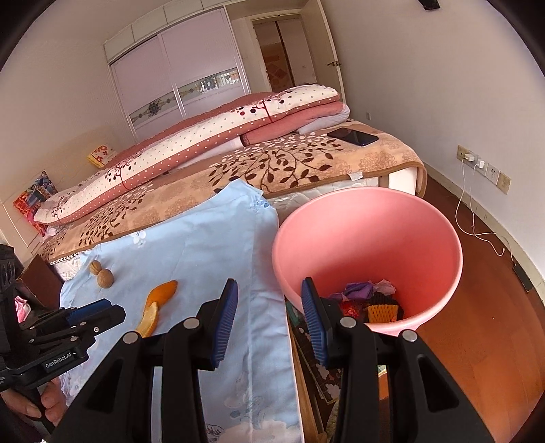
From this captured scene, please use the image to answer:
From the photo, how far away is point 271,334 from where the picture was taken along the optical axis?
18.6cm

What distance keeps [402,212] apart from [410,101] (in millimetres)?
1509

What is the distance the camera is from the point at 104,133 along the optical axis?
5.545 feet

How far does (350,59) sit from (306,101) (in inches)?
76.07

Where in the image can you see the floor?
(477, 324)

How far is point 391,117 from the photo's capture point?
1432mm

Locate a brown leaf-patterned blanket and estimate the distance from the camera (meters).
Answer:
[273,164], 0.503 meters

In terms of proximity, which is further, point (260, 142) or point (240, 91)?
point (240, 91)

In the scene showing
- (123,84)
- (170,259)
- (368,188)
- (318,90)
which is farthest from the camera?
(123,84)

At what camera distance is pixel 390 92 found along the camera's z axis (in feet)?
4.150

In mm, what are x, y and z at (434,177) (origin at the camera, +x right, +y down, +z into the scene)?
(1162, -386, 1122)

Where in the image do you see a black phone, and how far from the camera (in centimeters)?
(353,137), 50.6 centimeters

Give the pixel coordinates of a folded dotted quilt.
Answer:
(211, 140)

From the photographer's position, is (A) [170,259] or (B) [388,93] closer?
(A) [170,259]

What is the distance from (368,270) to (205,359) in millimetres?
359

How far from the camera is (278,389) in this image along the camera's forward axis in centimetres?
13.9

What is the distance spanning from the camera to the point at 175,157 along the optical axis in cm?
64.6

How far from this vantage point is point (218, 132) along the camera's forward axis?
2.004 ft

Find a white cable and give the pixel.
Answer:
(473, 221)

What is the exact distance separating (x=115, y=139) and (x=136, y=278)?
8.642 feet

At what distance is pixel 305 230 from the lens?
292mm

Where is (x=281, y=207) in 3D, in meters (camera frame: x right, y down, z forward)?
(0.027, -0.061, 0.516)
